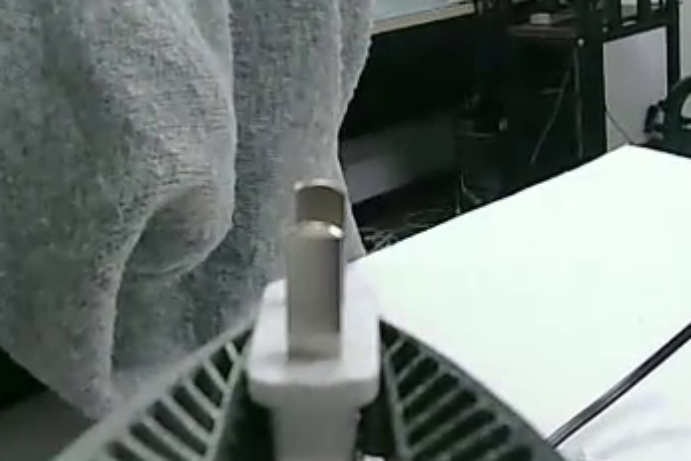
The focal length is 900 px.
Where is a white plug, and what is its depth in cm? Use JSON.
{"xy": [314, 346], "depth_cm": 11.4}
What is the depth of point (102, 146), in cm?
35.1
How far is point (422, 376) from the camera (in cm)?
11.6
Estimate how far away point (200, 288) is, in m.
0.413
